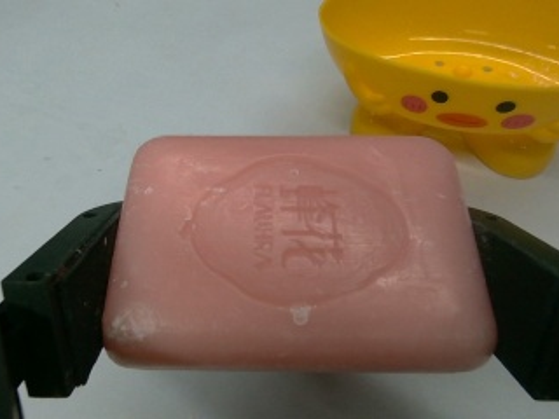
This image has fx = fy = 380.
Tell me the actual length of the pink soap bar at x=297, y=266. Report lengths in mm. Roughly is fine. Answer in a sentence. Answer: I make the pink soap bar at x=297, y=266 about 72mm.
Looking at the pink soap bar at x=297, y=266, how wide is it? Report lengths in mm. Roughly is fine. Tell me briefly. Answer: Close to 47mm.
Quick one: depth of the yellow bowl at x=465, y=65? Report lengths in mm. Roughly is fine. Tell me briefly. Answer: Roughly 173mm from the viewpoint.
